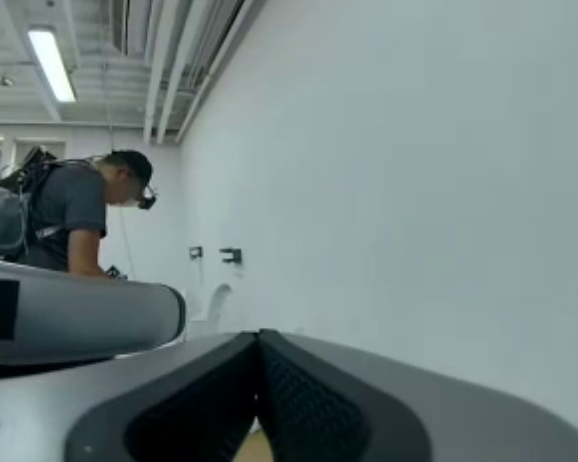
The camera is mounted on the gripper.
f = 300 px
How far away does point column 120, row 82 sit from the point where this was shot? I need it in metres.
2.45 metres
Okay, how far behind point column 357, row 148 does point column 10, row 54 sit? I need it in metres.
0.78 metres
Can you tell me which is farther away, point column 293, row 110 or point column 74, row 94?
Point column 74, row 94
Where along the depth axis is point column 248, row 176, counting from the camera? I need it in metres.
1.64 metres
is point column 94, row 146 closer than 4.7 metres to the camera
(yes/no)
Yes
